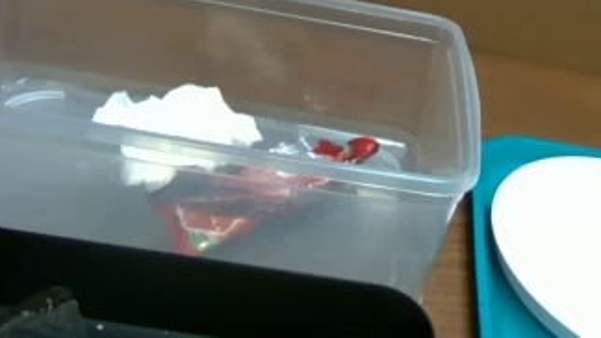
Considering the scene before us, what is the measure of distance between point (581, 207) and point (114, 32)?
33.8cm

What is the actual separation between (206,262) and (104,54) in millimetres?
225

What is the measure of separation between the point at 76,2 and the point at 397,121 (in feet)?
0.77

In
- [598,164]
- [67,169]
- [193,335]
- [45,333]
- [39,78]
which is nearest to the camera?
[45,333]

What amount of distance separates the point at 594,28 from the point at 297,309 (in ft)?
1.50

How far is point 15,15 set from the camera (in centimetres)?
42.5

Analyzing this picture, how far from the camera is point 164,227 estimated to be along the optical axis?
28.1 centimetres

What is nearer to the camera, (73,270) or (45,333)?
(45,333)

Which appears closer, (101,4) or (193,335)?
(193,335)

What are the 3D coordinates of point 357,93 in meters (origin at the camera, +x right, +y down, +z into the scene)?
(0.041, -0.053, 0.421)

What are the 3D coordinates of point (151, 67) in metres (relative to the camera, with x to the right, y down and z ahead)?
(-0.104, -0.073, 0.438)

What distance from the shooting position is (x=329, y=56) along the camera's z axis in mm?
406

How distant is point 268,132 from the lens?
1.409ft

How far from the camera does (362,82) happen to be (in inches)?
16.29

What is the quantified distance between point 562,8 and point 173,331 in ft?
1.55

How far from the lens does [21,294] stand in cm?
29.6

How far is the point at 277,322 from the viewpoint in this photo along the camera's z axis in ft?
0.93

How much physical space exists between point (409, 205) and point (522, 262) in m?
0.13

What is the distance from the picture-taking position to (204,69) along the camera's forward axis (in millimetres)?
431

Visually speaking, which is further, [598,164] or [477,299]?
[598,164]

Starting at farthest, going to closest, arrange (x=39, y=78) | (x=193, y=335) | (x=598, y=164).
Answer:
(x=39, y=78) → (x=598, y=164) → (x=193, y=335)

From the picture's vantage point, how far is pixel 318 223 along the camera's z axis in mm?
266

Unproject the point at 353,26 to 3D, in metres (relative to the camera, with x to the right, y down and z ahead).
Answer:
(0.035, -0.093, 0.388)
